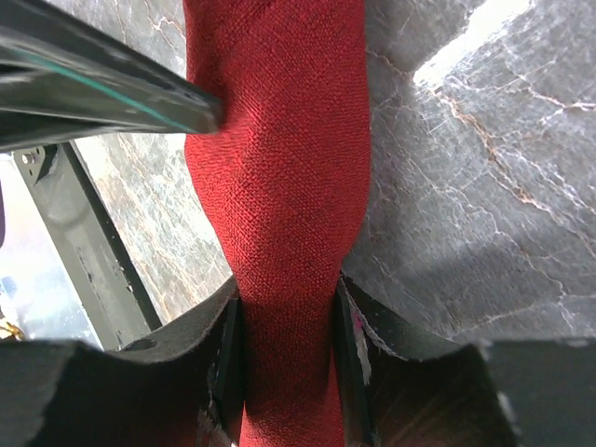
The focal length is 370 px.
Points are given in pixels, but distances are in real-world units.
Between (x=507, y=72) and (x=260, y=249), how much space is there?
81 millimetres

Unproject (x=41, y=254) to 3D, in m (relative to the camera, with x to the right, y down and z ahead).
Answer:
(-0.289, 0.034, 0.410)

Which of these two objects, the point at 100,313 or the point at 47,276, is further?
the point at 47,276

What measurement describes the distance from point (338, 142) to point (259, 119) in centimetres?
2.3

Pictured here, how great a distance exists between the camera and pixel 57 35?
72 millimetres

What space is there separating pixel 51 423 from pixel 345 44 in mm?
101

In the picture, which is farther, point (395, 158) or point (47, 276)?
point (47, 276)

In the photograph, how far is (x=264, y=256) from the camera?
101mm

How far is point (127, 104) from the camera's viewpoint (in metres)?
0.088

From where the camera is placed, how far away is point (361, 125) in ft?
0.350

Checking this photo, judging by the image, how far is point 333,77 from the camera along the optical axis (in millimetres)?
98

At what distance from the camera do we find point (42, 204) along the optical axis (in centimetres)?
35.1

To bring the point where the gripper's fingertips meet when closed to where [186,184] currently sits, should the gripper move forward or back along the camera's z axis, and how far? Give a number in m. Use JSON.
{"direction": "forward", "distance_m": 0.052}

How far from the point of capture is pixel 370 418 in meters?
0.074

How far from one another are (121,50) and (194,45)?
0.090 feet

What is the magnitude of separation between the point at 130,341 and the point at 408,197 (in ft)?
0.933

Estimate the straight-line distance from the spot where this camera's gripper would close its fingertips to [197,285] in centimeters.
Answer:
9.6

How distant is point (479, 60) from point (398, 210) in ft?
0.167

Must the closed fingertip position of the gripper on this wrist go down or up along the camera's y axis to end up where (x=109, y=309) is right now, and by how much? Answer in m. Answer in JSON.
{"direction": "down", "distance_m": 0.055}

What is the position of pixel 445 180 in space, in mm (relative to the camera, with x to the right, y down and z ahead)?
(47, -14, 114)

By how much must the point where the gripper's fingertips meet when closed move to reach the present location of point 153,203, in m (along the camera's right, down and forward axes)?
(-0.088, -0.034, 0.080)

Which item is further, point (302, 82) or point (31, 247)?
point (31, 247)

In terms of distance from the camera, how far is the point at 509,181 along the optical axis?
0.103 m

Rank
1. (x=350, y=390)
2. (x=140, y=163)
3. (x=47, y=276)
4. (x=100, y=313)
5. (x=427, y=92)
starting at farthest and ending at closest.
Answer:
1. (x=47, y=276)
2. (x=100, y=313)
3. (x=140, y=163)
4. (x=427, y=92)
5. (x=350, y=390)

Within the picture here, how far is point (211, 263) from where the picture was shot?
8.14 inches

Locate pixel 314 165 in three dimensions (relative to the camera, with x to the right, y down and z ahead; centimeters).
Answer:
(0.5, -1.6, 10.0)

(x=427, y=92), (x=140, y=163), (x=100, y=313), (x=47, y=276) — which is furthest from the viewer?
(x=47, y=276)
